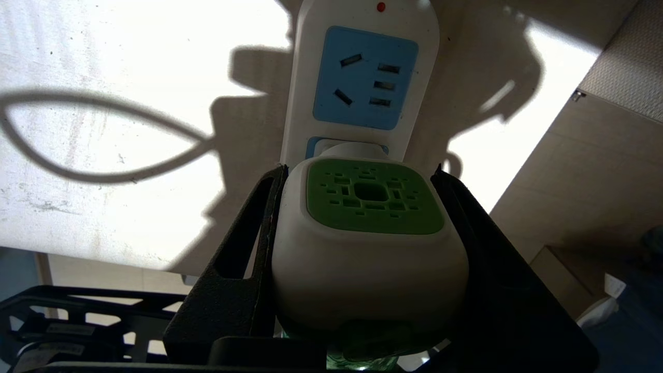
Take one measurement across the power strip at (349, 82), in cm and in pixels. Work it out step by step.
Real span ≈ 4.6 cm
Edges: (292, 75), (424, 91)
Span in pixels = √((424 - 292)² + (91 - 75)²) = 133 px
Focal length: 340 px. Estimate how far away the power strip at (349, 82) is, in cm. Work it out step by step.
Depth = focal length · real span / span in pixels = 340 · 4.6 / 133 = 11.8 cm
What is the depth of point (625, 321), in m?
0.816
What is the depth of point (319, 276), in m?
0.071
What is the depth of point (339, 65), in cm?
11.1
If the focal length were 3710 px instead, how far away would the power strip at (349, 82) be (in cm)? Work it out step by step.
Depth = focal length · real span / span in pixels = 3710 · 4.6 / 133 = 128.3 cm
